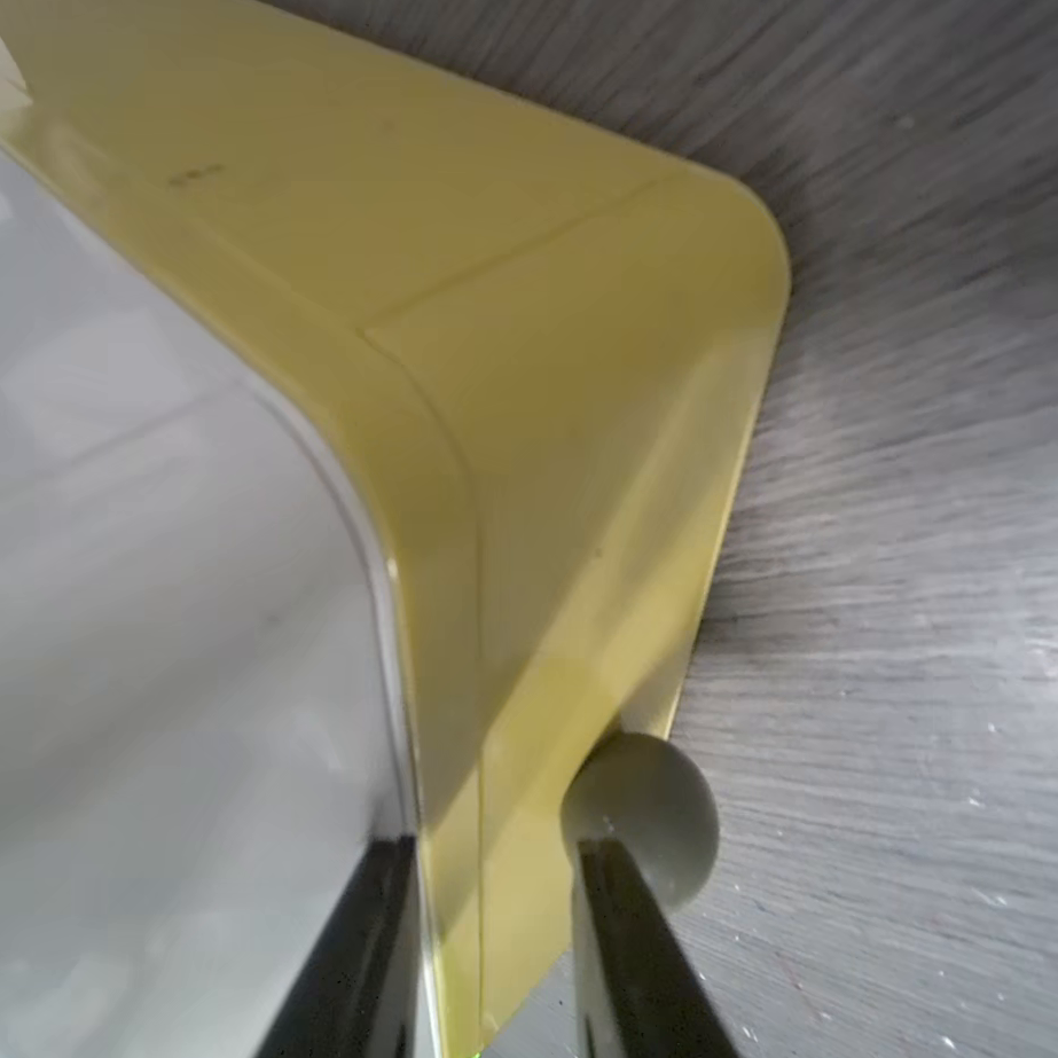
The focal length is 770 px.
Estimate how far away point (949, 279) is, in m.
0.095
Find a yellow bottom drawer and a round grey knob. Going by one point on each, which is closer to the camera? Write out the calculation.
Yellow bottom drawer: pixel (520, 338), depth ≈ 8.0 cm
Round grey knob: pixel (643, 820), depth ≈ 12.6 cm
Depths: 8.0 < 12.6
Closer to the camera: yellow bottom drawer
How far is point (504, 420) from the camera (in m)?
0.076
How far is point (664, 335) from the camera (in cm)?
9.1
